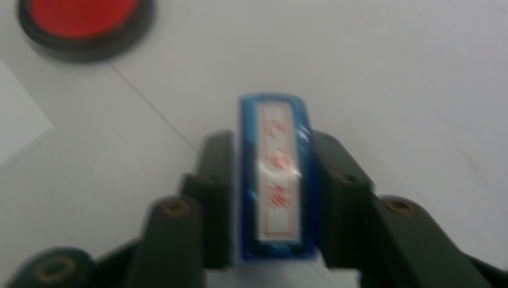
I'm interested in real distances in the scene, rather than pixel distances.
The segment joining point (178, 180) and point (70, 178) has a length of 48 mm.
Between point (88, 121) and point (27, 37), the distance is 64 mm.
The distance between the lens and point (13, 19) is 164 mm.
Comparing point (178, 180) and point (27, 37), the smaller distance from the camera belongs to point (178, 180).
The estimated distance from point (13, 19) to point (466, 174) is 241 mm.
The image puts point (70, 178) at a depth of 135 mm.
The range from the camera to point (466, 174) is 145 mm.
